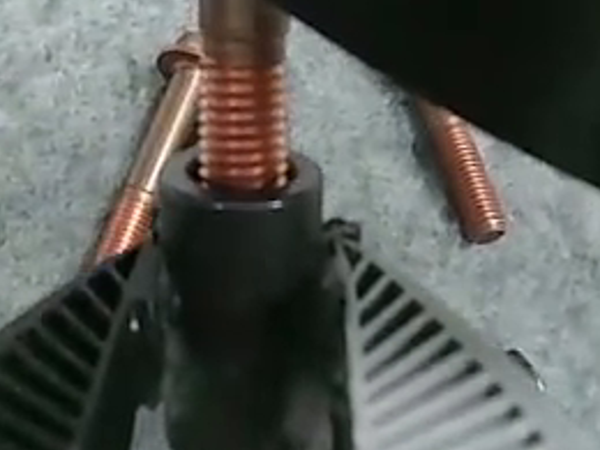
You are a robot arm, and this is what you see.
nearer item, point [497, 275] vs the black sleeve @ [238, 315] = black sleeve @ [238, 315]
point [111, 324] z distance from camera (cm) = 11.2
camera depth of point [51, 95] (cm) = 26.2
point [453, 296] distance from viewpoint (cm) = 23.6
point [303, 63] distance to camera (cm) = 26.9
